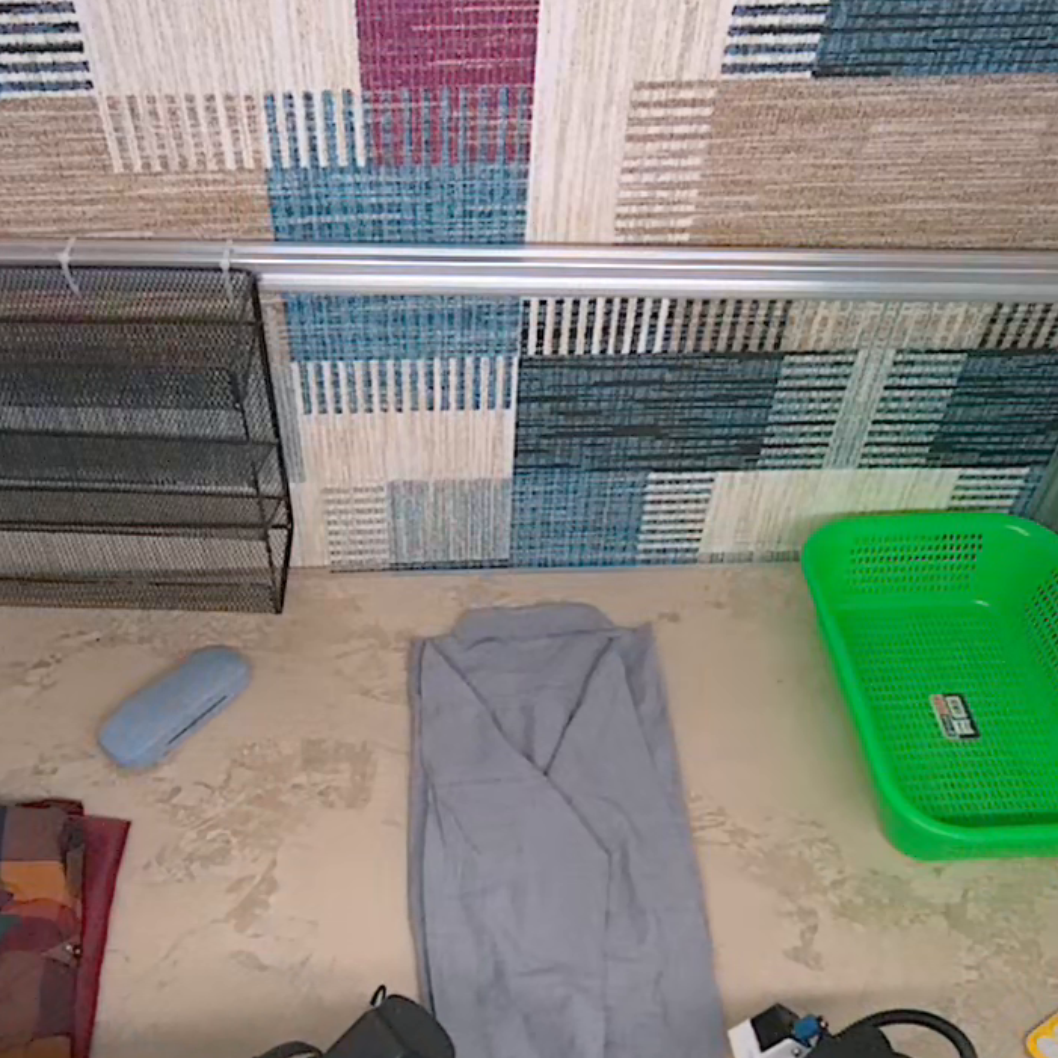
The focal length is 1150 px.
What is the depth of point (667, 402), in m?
1.121
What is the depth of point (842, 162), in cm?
93.2
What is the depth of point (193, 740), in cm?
109.4
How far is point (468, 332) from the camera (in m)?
1.056
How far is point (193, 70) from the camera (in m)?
0.857
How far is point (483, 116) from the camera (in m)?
0.895
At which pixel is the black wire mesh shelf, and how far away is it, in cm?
(55, 439), 113.8 cm
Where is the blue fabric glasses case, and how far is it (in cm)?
(202, 684), 111.3 cm
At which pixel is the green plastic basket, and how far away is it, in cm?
(992, 708), 111.5 cm
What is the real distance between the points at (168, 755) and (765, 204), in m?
0.720
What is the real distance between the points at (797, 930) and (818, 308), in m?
0.560
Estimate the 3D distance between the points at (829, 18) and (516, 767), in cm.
64.1
